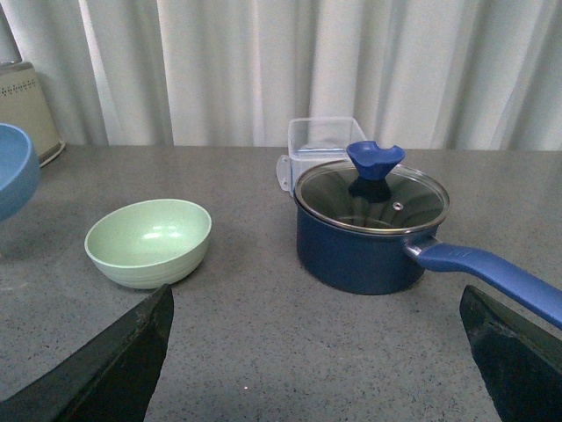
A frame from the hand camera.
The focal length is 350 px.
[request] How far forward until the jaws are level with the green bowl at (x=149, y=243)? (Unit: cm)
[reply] 28.1 cm along the approach axis.
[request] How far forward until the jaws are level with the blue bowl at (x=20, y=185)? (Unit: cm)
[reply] 23.4 cm along the approach axis.
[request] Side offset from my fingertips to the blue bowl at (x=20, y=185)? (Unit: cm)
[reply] It comes to 26.7 cm left.
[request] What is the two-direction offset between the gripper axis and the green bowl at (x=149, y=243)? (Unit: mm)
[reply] To center the green bowl at (x=149, y=243) on the tool axis, the gripper moves 173 mm left and 179 mm down.
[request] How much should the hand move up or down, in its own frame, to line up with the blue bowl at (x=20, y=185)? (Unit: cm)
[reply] The gripper's vertical error to the blue bowl at (x=20, y=185), expressed in its own frame, is 7.6 cm down.
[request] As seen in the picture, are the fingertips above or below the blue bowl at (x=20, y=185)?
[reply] The fingertips appear below the blue bowl at (x=20, y=185) in the picture.
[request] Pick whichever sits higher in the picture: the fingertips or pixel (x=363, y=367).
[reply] The fingertips are higher in the picture.
